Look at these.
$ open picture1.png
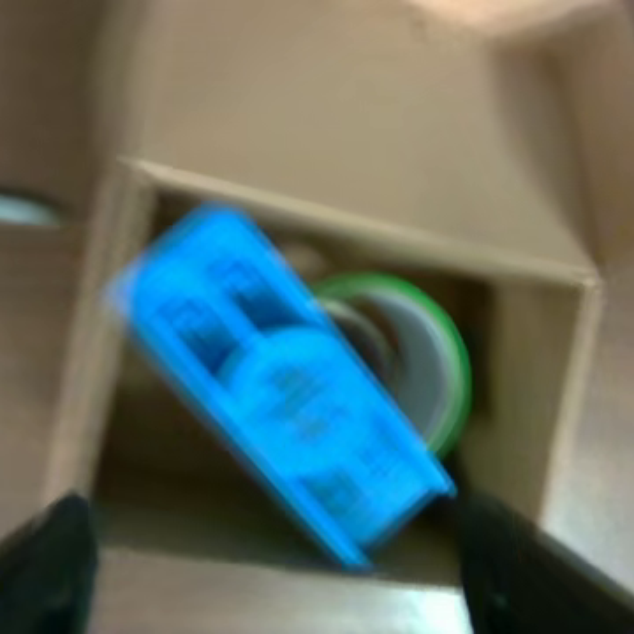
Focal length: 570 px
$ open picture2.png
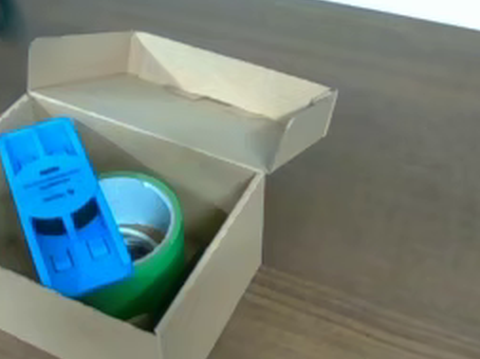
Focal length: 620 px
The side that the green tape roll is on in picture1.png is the right.
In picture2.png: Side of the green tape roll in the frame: left.
